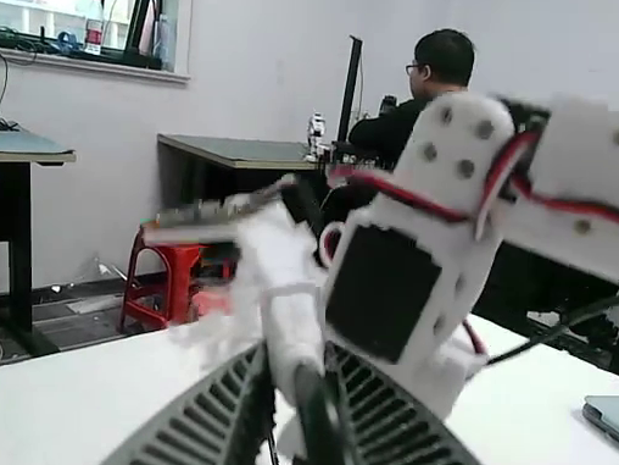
Input: For pixel (101, 183) and pixel (118, 359), whose distance to the camera is larger? Format: JSON
Output: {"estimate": "pixel (101, 183)"}
Input: how far away is pixel (271, 57) from the camera in this shot
[cm] Format: JSON
Output: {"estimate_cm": 271}
Input: in the picture how much farther away pixel (126, 233) is than pixel (15, 16)
[cm] Format: JSON
Output: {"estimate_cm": 33}
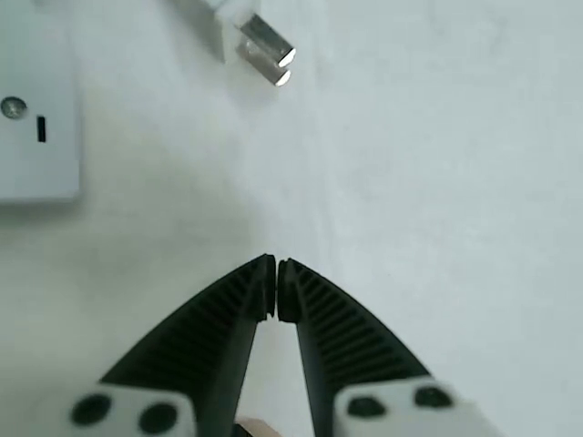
Input: For pixel (96, 189) and pixel (567, 364), whose distance to the camera is larger? Format: JSON
Output: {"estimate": "pixel (567, 364)"}
Input: how far away is pixel (282, 57) from the camera in this shot
[cm] Format: JSON
Output: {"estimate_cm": 11}
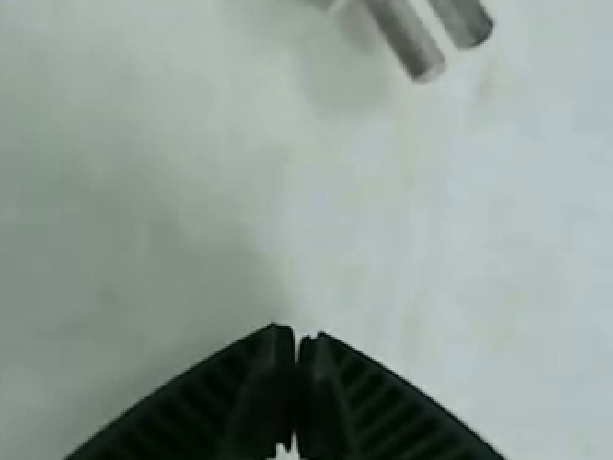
Input: For pixel (197, 449) and pixel (46, 457), whose distance to the camera is larger? Format: JSON
Output: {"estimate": "pixel (46, 457)"}
Input: how far away is pixel (91, 109) from the camera in this shot
[cm] Format: JSON
Output: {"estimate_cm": 13}
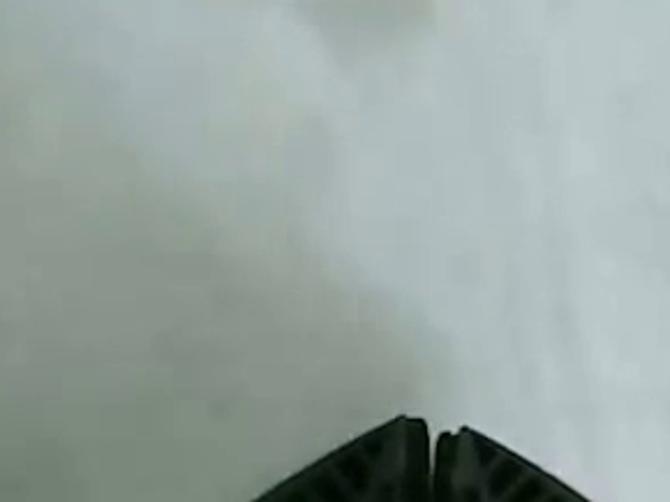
Input: how far away is pixel (289, 357) from the camera in this shot
[cm] Format: JSON
Output: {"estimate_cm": 13}
